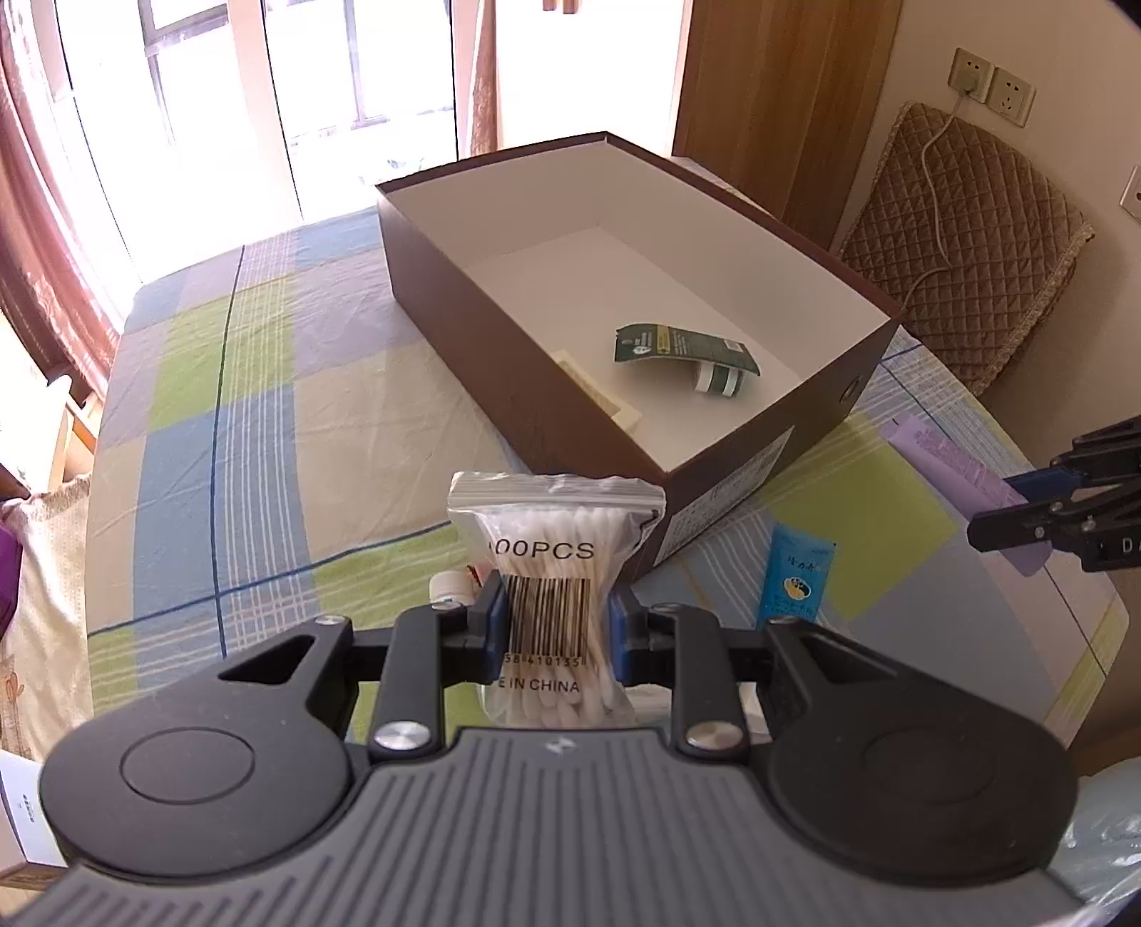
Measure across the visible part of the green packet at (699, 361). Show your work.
Real size ≈ 10.4 cm
Edge pixels: (615, 339), (745, 373)
Size in the image = √((745 - 615)² + (373 - 339)²) = 134 px
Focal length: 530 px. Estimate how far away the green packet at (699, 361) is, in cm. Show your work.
Distance = focal length × real size / size in the image = 530 × 10.4 / 134 = 41.1 cm
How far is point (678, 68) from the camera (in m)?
0.600
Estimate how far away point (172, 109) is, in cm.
101.5
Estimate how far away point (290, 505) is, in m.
0.331
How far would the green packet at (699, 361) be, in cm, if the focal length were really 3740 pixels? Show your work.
Distance = focal length × real size / size in the image = 3740 × 10.4 / 134 = 290.3 cm
